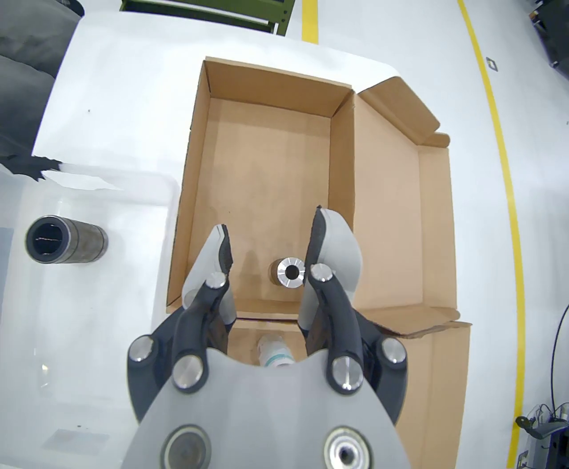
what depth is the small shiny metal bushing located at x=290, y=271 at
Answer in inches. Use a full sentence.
Measured from the camera, the small shiny metal bushing located at x=290, y=271 is 10.6 inches away.
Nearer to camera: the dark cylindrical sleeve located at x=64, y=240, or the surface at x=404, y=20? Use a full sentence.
The nearer to the camera, of the dark cylindrical sleeve located at x=64, y=240 and the surface at x=404, y=20, is the dark cylindrical sleeve located at x=64, y=240.
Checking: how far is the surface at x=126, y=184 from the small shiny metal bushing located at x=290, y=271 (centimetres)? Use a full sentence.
The 3D distance between the surface at x=126, y=184 and the small shiny metal bushing located at x=290, y=271 comes to 21.5 centimetres.
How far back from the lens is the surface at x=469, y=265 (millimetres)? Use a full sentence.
The surface at x=469, y=265 has a depth from the camera of 1130 millimetres.
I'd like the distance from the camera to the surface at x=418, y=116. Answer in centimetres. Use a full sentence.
The surface at x=418, y=116 lies at roughly 33.9 centimetres from the camera.
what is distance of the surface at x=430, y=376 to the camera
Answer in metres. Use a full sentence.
The distance from the camera to the surface at x=430, y=376 is 0.338 metres.
